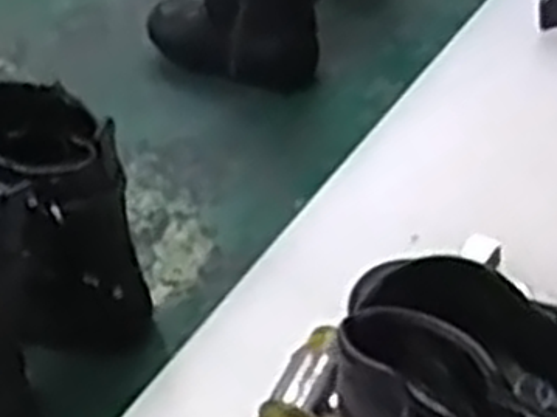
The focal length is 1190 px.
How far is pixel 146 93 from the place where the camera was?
902 mm

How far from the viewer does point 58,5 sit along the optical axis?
101.4cm

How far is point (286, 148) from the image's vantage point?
32.70 inches

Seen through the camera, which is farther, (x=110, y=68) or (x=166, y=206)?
(x=110, y=68)

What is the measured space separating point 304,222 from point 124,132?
0.739 feet

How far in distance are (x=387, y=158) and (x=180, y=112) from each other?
0.219 meters

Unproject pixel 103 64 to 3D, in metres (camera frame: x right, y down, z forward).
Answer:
(-0.138, -0.114, 0.942)

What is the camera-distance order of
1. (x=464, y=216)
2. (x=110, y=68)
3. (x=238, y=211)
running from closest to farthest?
(x=464, y=216) → (x=238, y=211) → (x=110, y=68)

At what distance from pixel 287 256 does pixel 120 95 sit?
11.06 inches

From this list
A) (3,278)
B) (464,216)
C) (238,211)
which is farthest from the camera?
(238,211)

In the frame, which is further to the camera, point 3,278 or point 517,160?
point 517,160

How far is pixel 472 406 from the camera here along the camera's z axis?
15.25 inches

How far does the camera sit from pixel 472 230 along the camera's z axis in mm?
651

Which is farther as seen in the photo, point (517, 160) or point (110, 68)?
point (110, 68)

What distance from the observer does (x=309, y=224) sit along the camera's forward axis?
0.698m

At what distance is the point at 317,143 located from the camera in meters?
0.833

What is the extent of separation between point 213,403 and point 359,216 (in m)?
0.147

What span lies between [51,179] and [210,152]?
0.822ft

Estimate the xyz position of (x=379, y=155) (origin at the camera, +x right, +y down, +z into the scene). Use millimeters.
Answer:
(60, -31, 710)

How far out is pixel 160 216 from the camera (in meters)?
0.783

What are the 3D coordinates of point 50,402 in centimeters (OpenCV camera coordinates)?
(-12.9, 10.9, 68.6)

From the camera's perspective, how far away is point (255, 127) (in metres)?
0.842

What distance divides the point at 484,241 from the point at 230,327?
14.6 centimetres
